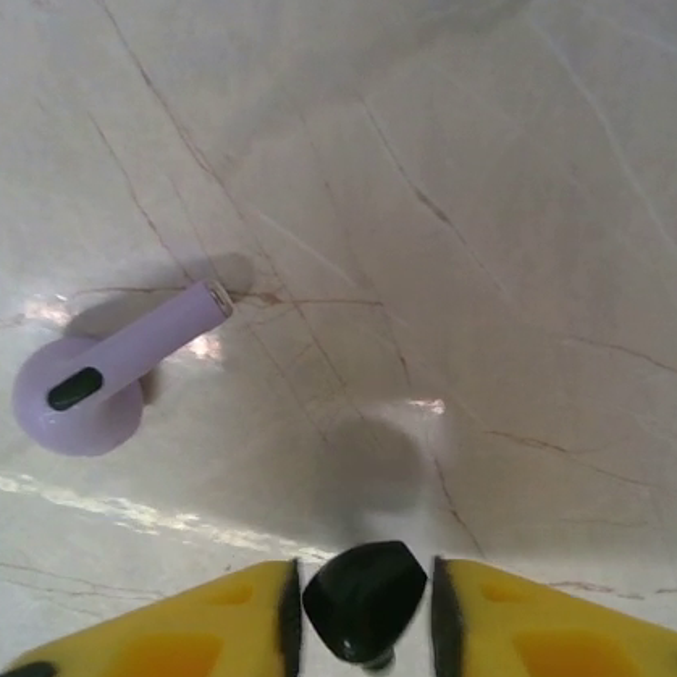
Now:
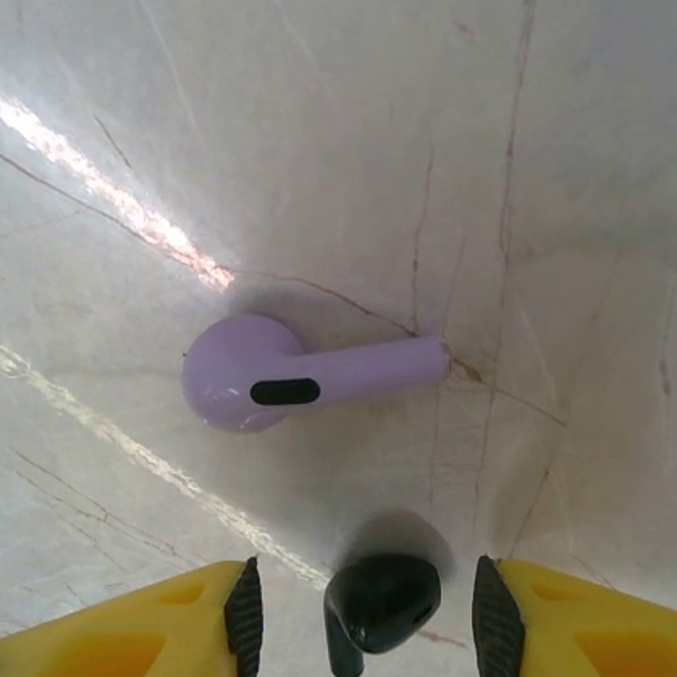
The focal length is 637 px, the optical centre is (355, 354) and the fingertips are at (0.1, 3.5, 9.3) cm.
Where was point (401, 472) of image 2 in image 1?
[281, 426]
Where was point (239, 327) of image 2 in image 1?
[43, 355]
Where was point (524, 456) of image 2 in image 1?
[369, 353]
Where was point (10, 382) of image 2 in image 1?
out of view
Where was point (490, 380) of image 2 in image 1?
[287, 296]
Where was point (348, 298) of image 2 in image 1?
[126, 286]
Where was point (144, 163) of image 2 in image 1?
out of view
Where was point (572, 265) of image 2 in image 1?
[271, 149]
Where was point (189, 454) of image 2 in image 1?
[114, 496]
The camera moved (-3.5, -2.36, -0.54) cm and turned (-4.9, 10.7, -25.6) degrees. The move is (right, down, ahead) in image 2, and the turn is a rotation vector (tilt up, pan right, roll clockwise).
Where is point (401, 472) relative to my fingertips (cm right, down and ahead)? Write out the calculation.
Match in image 1: (281, 426)
Lens distortion: small
Corrected for the turn = (281, 426) rotated by (4.9, -10.7, 25.6) degrees = (148, 307)
Parallax in x = 148 - 401 = -253 px
Pixels from centre = 148 - 355 = -207 px
Depth = (focal length * move right - pixels from centre * move ahead) / parallax = (637 * (-3.5) - (-207) * (-0.54)) / (-253) = (-2229.5 - 111.78) / (-253) = -2341.28 / (-253) = 9.3 cm
Right of the camera = (x - centre x) * depth / focal length = (401 - 355) * 9.3 / 637 = 0.7 cm
Down from the camera = (y - centre y) * depth / focal length = (472 - 354) * 9.3 / 637 = 1.7 cm
Offset = (right, down, depth) - fingertips = (0.7, 1.7, 9.3) - (0.1, 3.5, 9.3) = (0.6, -1.8, 0.0) cm
Would closing now pinch that exact spot? maybe
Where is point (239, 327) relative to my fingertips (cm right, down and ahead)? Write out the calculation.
Match in image 1: (43, 355)
Lens distortion: small
Corrected for the turn = (43, 355) rotated by (4.9, -10.7, 25.6) degrees = (-74, 117)
Parallax in x = -74 - 239 = -313 px
Pixels from centre = -74 - 355 = -429 px
Depth = (focal length * move right - pixels from centre * move ahead) / parallax = (637 * (-3.5) - (-429) * (-0.54)) / (-313) = (-2229.5 - 231.66) / (-313) = -2461.16 / (-313) = 7.9 cm
Right of the camera = (x - centre x) * depth / focal length = (239 - 355) * 7.9 / 637 = -1.4 cm
Down from the camera = (y - centre y) * depth / focal length = (327 - 354) * 7.9 / 637 = -0.3 cm
Offset = (right, down, depth) - fingertips = (-1.4, -0.3, 7.9) - (0.1, 3.5, 9.3) = (-1.5, -3.8, -1.4) cm
Would closing now pinch that exact spot? no
